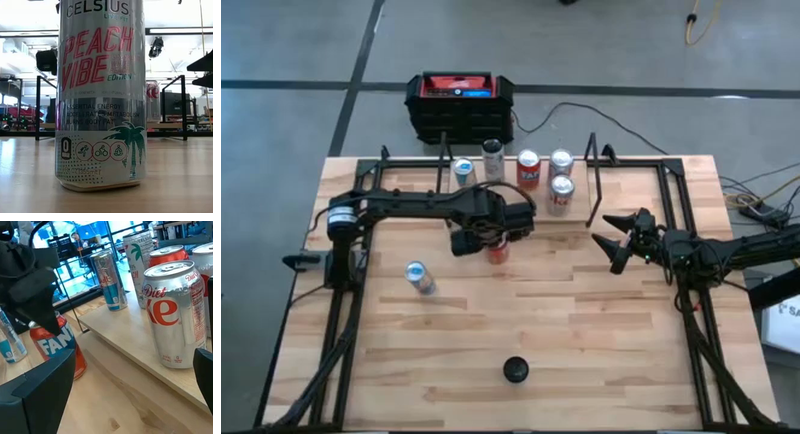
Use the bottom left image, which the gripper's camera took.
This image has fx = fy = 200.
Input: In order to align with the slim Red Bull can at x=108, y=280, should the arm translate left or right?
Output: Left.
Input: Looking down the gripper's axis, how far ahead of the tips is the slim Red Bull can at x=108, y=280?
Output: 35.5 centimeters.
